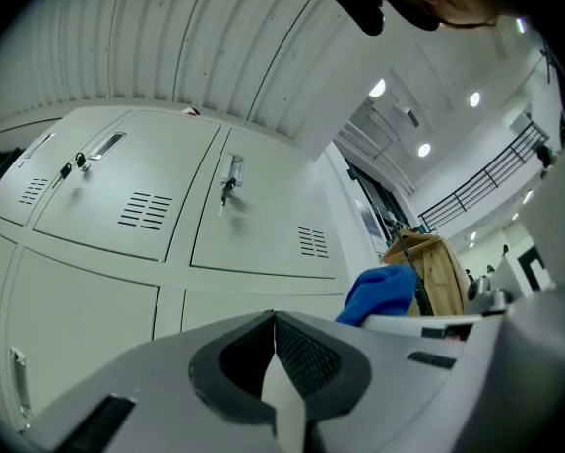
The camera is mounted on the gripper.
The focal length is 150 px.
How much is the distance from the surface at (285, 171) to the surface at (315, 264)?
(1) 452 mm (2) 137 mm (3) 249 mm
3

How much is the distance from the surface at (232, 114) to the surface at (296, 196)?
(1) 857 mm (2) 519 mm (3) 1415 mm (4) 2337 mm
3

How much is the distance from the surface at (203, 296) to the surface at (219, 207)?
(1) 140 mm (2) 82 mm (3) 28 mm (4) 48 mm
1

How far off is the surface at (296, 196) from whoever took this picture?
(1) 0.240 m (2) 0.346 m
2

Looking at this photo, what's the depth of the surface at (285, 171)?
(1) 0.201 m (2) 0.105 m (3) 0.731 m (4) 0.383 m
4

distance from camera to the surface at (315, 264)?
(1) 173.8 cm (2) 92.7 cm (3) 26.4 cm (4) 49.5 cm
3

